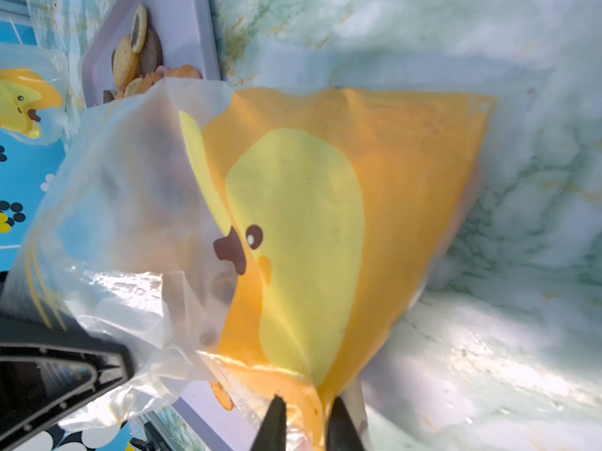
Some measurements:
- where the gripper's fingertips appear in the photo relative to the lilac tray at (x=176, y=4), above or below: Below
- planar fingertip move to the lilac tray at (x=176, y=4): Left: 3.1 inches, then up: 5.2 inches
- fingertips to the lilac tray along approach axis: 6.6 inches
